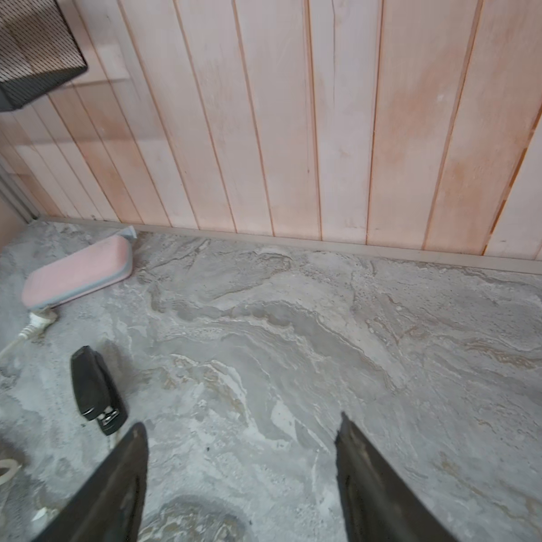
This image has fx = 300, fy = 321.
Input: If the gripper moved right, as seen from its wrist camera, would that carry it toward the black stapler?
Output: no
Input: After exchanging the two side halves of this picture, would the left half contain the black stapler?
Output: no
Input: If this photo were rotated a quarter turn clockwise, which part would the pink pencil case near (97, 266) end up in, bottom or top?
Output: top
